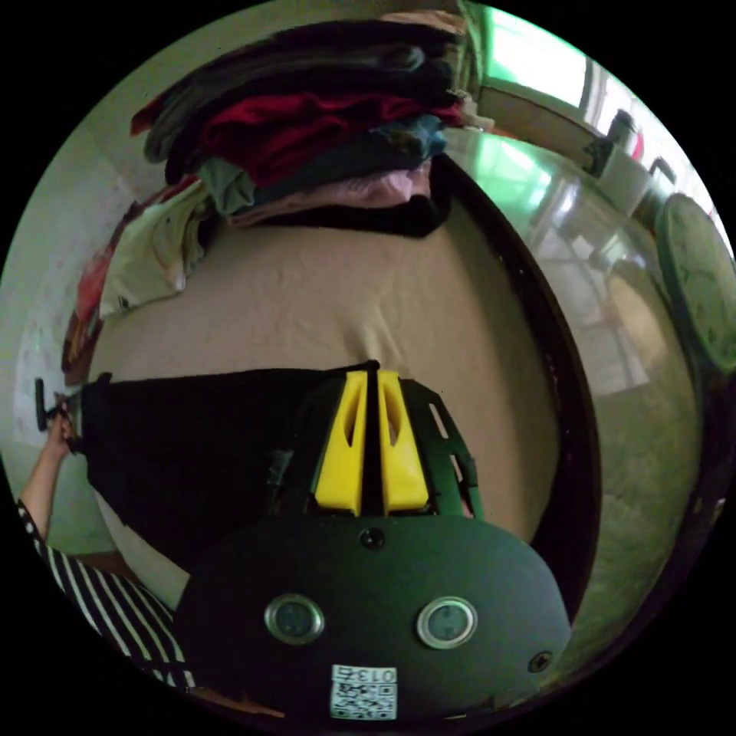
Of the spot at column 469, row 389 and the spot at column 445, row 261, which one is farther from the camera?

the spot at column 445, row 261

distance from camera to the spot at column 501, row 242?

0.243 m

Estimate, in the real 3D scene, the distance from the spot at column 517, row 435 to the spot at column 445, row 261.

0.248 m

For this image, is the camera closer to the spot at column 403, row 205 or not, when compared with the spot at column 517, row 435? (yes/no)

no

Let me know the depth of the spot at column 431, row 366.

0.241 m

How far away from the viewer does the spot at column 524, row 382 sit?

0.224 m

